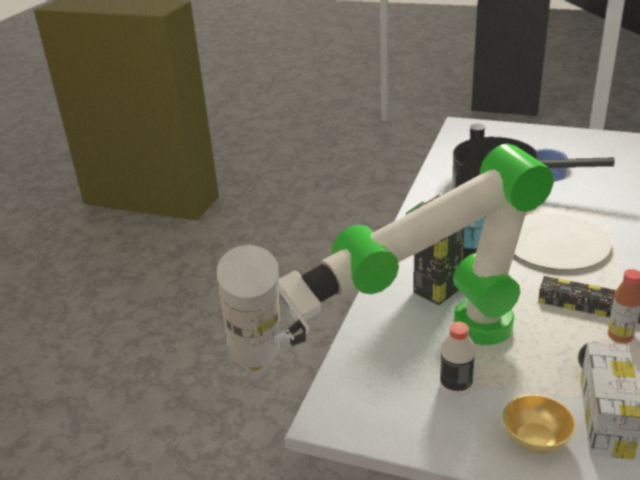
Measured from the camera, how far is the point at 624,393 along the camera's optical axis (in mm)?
1128

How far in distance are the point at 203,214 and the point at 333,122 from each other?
3.561ft

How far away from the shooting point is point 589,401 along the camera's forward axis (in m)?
1.18

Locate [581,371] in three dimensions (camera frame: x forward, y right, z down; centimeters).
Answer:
(130.3, 45.6, 22.9)

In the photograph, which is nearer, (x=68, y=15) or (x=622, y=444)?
(x=622, y=444)

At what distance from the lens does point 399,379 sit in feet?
4.30

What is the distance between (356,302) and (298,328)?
1.082 ft

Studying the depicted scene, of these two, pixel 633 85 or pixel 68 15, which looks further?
pixel 633 85

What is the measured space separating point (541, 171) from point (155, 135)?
211.1 cm

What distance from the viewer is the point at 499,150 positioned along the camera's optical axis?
49.89 inches

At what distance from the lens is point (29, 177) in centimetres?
364.4

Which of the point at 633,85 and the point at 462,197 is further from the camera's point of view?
the point at 633,85

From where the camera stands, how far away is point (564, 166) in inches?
67.26

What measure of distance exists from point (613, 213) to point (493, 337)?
1.899 ft

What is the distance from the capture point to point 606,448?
3.717 feet

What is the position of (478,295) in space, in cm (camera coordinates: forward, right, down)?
(132.0, 28.0, 9.8)

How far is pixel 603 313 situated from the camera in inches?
56.00
